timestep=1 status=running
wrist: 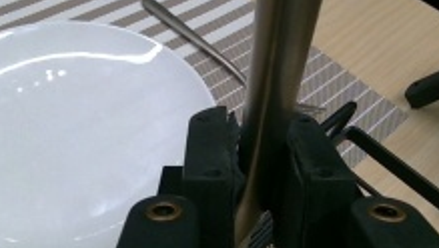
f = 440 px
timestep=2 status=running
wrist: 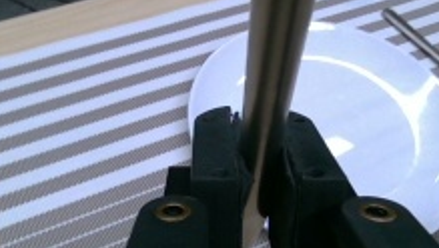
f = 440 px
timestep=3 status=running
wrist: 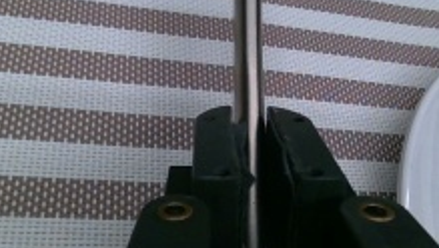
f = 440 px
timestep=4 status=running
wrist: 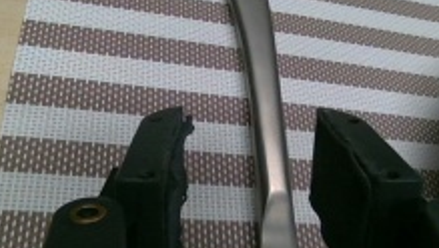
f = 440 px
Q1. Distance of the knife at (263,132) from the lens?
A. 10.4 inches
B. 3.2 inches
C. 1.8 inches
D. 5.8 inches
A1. D.

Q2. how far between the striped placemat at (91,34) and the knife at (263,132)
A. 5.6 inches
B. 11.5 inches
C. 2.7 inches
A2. C.

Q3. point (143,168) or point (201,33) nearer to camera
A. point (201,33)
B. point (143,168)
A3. B.

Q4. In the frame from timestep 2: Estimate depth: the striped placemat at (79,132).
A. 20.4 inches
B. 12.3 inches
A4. B.

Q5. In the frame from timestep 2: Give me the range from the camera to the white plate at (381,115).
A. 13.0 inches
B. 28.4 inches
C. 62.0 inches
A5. A.

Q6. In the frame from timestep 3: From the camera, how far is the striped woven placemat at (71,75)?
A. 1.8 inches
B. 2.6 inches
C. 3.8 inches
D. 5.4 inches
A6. D.

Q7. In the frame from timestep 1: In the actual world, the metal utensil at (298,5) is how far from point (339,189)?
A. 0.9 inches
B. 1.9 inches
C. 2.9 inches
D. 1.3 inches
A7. D.

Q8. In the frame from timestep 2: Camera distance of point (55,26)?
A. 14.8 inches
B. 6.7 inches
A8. A.

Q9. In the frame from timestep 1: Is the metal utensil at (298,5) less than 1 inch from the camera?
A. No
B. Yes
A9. A.

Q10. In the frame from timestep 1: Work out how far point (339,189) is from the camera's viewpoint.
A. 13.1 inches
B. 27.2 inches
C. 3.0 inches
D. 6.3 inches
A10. C.

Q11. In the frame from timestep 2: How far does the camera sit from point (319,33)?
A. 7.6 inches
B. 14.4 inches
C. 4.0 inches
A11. B.

